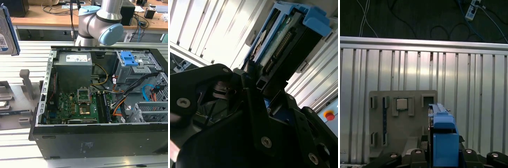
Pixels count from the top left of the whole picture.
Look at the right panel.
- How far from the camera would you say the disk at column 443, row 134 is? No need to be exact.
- Approximately 5 inches.
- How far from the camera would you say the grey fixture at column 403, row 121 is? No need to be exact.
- Approximately 17 inches.
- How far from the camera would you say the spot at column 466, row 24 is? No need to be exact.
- Approximately 51 inches.
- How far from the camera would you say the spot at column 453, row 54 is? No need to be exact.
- Approximately 18 inches.
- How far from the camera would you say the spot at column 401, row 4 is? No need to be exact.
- Approximately 52 inches.
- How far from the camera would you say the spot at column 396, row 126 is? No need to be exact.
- Approximately 17 inches.
